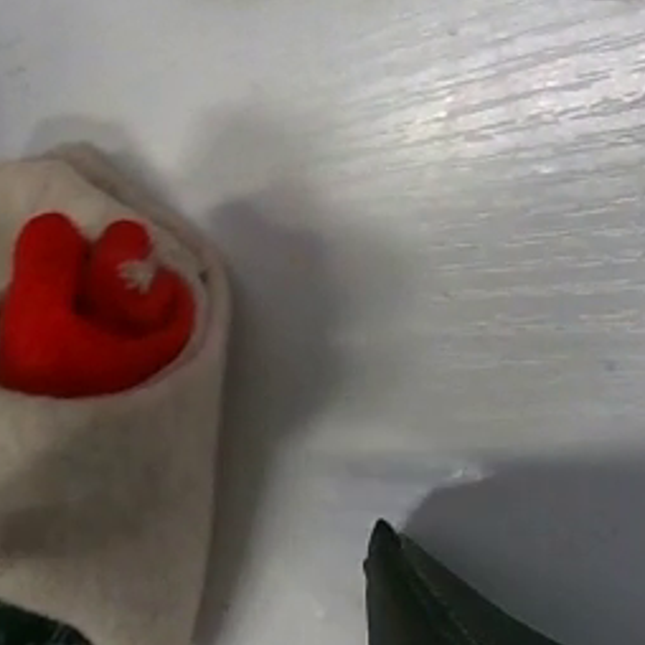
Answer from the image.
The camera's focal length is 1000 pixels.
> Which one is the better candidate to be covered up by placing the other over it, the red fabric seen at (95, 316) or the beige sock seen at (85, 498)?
the red fabric
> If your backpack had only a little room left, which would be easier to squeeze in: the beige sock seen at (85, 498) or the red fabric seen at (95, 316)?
the red fabric
